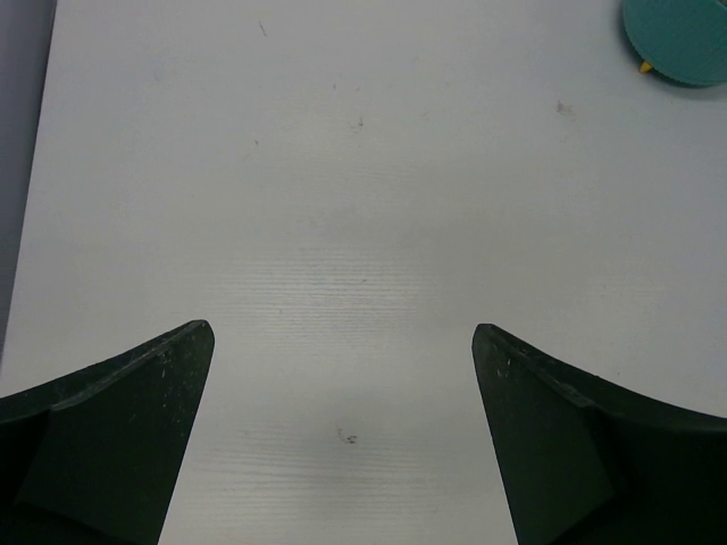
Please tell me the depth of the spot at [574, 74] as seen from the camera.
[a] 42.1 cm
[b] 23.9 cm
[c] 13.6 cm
a

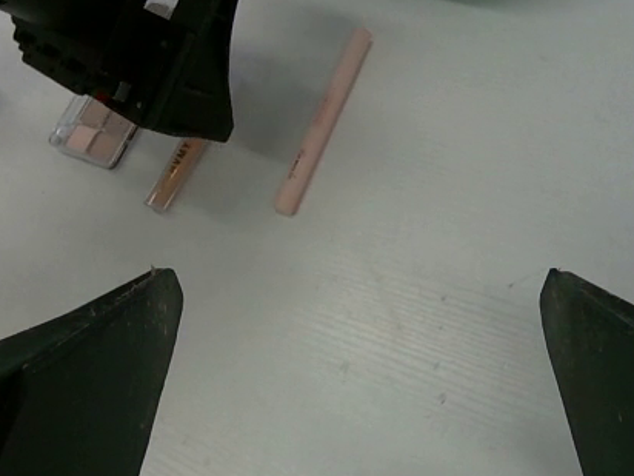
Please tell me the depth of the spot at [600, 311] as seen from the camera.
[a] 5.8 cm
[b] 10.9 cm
b

